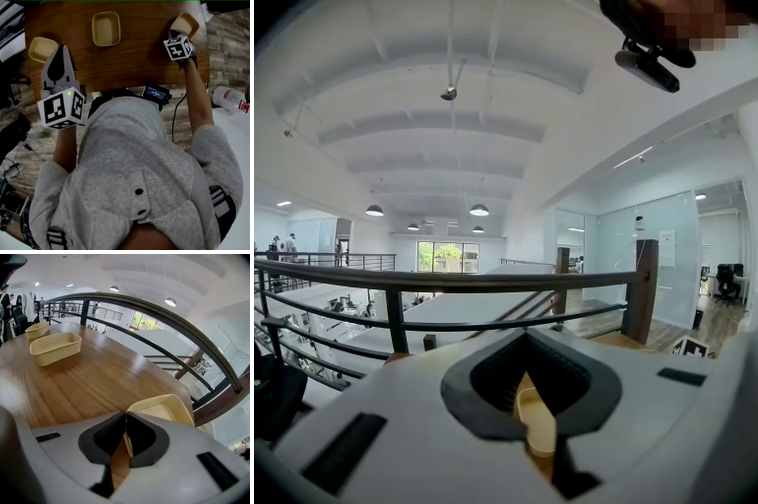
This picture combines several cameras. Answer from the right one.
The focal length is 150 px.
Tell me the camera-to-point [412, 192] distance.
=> about 14.7 ft
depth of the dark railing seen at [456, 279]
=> about 1.9 ft
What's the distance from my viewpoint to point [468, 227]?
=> about 18.7 ft
